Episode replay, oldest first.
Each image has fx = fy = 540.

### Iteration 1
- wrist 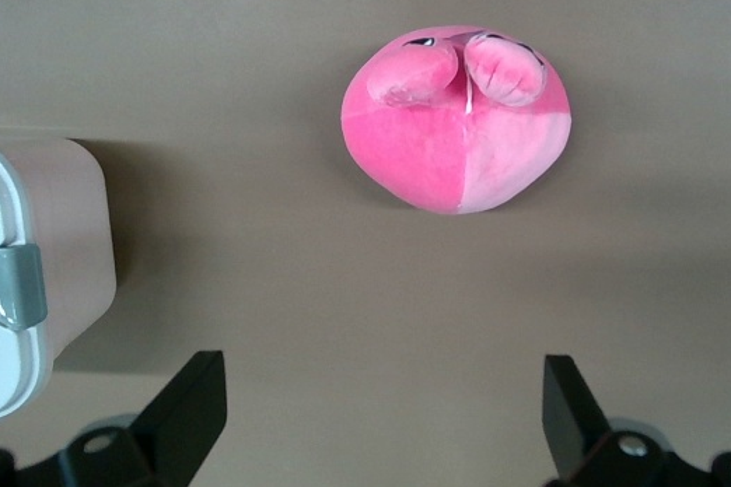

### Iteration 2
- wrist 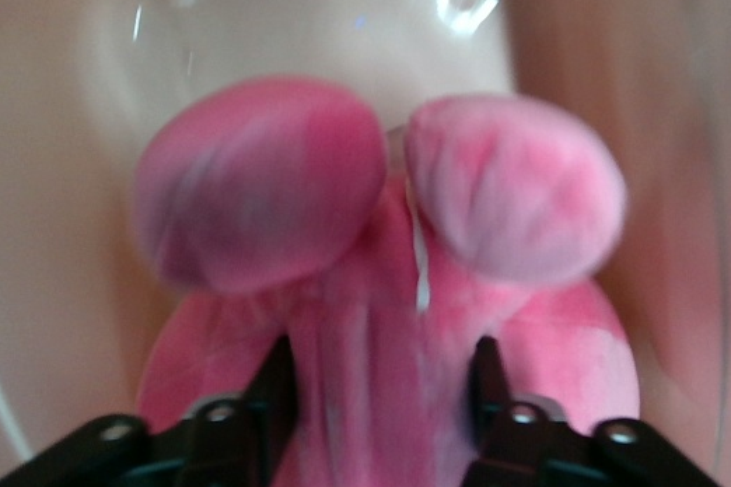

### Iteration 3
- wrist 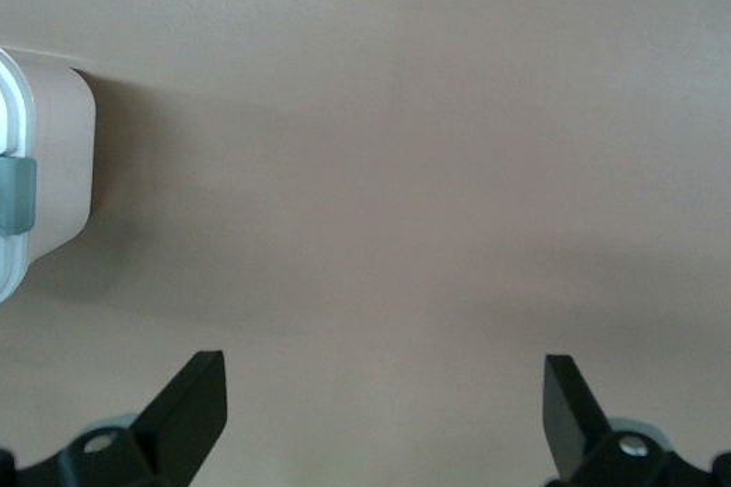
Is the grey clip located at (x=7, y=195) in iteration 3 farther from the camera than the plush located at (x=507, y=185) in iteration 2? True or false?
True

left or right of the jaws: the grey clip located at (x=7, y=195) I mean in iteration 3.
Left

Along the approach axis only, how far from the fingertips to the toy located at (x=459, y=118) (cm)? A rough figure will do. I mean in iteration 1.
Approximately 22 centimeters

